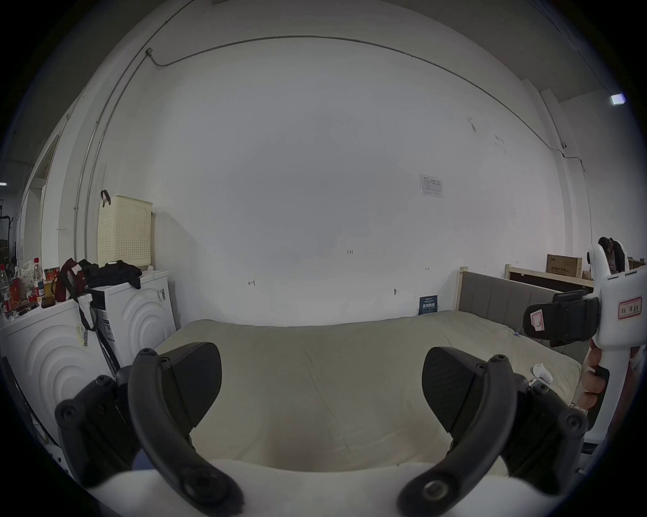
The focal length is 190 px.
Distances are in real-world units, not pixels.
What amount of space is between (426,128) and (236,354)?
6.771ft

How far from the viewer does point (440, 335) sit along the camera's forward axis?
2.971 ft

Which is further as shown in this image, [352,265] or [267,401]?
[352,265]

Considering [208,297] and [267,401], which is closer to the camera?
[267,401]

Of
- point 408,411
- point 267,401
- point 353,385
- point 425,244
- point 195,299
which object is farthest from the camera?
point 425,244

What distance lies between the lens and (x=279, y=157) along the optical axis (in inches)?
44.54

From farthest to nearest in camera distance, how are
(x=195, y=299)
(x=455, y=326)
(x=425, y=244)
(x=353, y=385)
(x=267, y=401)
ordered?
1. (x=425, y=244)
2. (x=195, y=299)
3. (x=455, y=326)
4. (x=353, y=385)
5. (x=267, y=401)

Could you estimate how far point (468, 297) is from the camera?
115.6 cm

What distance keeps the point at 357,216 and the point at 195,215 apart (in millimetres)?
1109

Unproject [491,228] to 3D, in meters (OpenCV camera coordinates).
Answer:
(1.619, -0.296, 1.362)

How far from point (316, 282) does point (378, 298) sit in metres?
0.448

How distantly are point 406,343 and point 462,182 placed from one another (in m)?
1.410

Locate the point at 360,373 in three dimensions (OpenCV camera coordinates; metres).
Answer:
(0.145, 0.458, 0.669)

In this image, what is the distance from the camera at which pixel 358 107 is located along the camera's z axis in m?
1.147

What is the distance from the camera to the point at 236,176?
1112 millimetres

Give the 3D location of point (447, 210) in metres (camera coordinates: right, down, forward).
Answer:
(0.992, -0.389, 1.293)

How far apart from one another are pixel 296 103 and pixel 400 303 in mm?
1678

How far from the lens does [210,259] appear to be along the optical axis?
1.141m

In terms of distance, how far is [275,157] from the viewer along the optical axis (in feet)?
3.702

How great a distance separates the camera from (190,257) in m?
1.123

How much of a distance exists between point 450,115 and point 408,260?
154.3 cm

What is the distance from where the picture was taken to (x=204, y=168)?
3.535 ft

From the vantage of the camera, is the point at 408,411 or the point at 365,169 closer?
the point at 408,411
